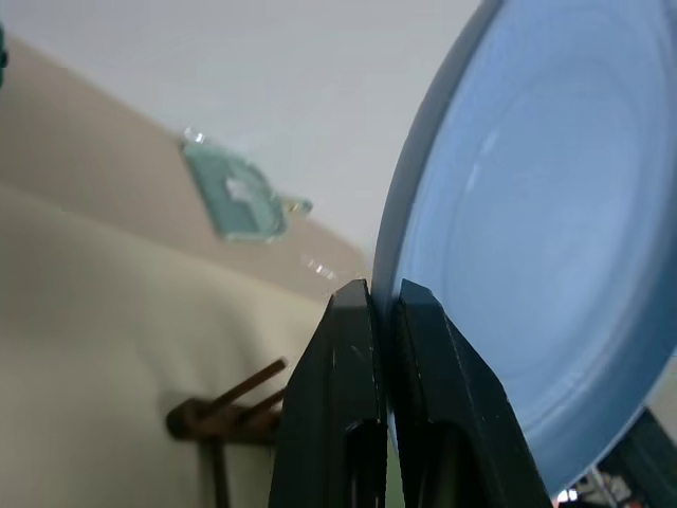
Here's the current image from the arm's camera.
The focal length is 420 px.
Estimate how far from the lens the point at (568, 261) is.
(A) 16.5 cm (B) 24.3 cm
A
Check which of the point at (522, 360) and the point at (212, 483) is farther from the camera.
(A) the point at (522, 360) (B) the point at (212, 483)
B
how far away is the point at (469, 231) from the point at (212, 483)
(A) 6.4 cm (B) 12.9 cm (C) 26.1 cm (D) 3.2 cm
C
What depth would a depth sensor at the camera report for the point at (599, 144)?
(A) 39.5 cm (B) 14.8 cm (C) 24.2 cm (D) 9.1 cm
B
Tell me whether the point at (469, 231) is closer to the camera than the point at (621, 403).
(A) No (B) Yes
B
